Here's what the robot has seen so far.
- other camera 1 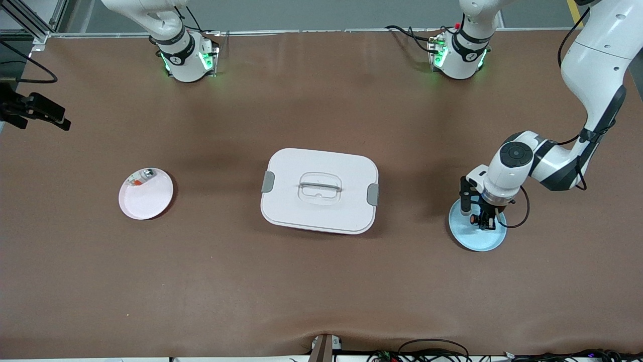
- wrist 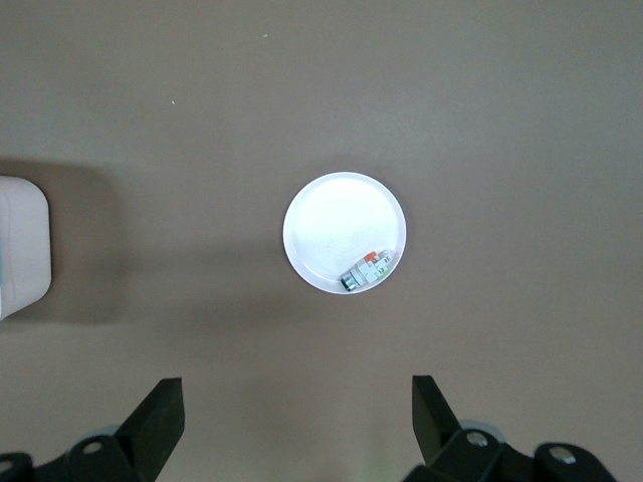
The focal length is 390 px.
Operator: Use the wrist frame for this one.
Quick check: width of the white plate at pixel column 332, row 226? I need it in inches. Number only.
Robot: 7.3
